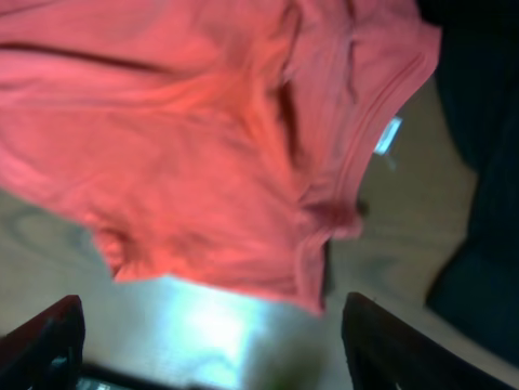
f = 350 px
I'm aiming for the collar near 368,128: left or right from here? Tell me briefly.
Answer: Looks like right.
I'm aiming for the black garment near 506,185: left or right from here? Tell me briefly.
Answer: Looks like right.
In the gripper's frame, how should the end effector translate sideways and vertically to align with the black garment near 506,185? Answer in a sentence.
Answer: It's 0.253 m right and 0.047 m down.
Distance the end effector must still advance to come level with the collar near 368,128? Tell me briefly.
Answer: 0.255 m ahead.
